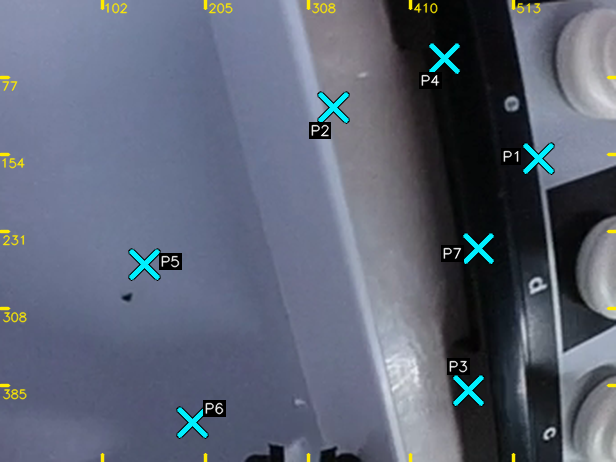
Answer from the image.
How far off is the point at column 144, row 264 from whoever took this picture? From the lens, the point at column 144, row 264 is about 9.9 centimetres away.
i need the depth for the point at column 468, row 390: In camera coordinates, the point at column 468, row 390 has a depth of 11.8 centimetres.
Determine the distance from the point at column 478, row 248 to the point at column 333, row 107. In the real scene, the point at column 478, row 248 and the point at column 333, row 107 are separated by 3.4 centimetres, point to point.
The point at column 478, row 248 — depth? From where the picture was taken, the point at column 478, row 248 is about 10.4 centimetres away.
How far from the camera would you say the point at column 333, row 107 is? The scene depth at the point at column 333, row 107 is 10.5 centimetres.
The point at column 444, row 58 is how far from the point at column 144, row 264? The distance separating the point at column 144, row 264 and the point at column 444, row 58 is roughly 5.8 centimetres.
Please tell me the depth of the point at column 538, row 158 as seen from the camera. Looking through the camera, the point at column 538, row 158 is about 10.2 centimetres away.
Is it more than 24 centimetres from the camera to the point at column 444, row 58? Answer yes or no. No.
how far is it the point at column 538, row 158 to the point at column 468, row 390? The estimated distance from the point at column 468, row 390 to the point at column 538, row 158 is 4.7 centimetres.
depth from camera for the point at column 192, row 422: The range from the camera to the point at column 192, row 422 is 10.5 centimetres.
